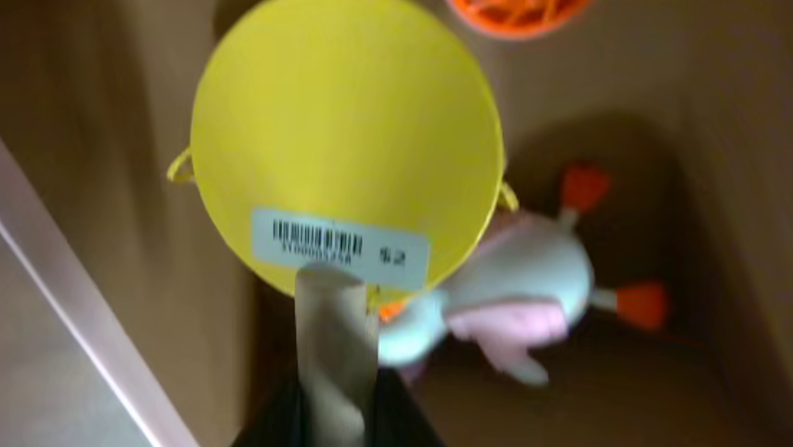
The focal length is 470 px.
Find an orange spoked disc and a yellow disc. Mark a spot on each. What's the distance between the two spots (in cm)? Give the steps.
Orange spoked disc: pixel (516, 3), depth ≈ 13.6 cm
Yellow disc: pixel (347, 133), depth ≈ 6.9 cm
Gap across the image ≈ 7.2 cm
Depth gap = 13.6 - 6.9 = 6.7 cm
Straight-line distance = √(gap across the image² + depth gap²) = √(7.2² + 6.7²) = 9.8 cm
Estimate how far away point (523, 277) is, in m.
0.160
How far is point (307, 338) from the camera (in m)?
0.081
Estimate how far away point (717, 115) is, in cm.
16.4
